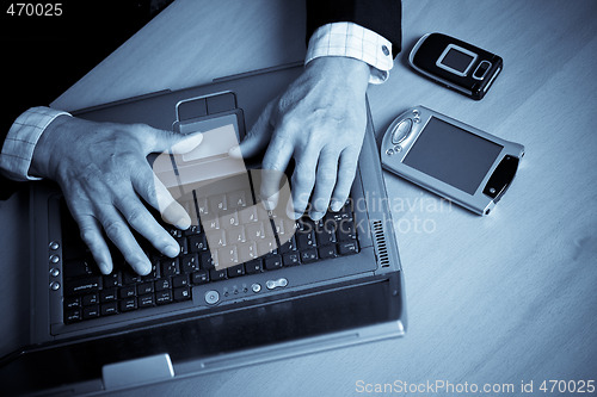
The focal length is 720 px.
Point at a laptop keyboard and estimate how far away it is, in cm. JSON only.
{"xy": [198, 259], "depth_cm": 68.2}
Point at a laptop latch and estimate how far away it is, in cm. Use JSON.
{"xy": [137, 371], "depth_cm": 62.2}
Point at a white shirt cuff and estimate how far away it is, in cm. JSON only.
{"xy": [352, 47], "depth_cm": 72.4}
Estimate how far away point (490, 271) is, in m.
0.683
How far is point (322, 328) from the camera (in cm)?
61.1
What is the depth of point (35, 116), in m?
0.761
